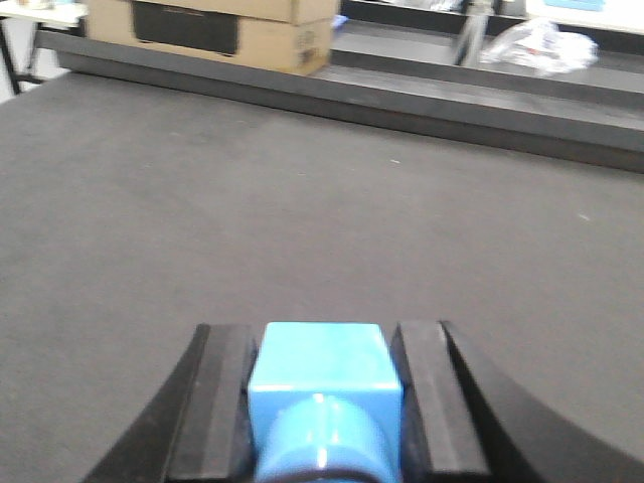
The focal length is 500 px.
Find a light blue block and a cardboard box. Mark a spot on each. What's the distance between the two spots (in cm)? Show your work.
Light blue block: at (325, 382), depth ~ 9.3 cm
Cardboard box: at (285, 35), depth ~ 95.8 cm
Difference in the image plane ~ 39.9 cm
Depth difference = 95.8 - 9.3 = 86.5 cm
Straight-line distance = sqrt(difference in the image plane**2 + depth difference**2) = sqrt(39.9**2 + 86.5**2) = 95.3 cm
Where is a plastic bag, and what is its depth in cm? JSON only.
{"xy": [535, 44], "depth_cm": 157.9}
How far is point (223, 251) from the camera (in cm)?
66.6
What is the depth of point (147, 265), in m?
0.64
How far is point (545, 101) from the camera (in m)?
1.12
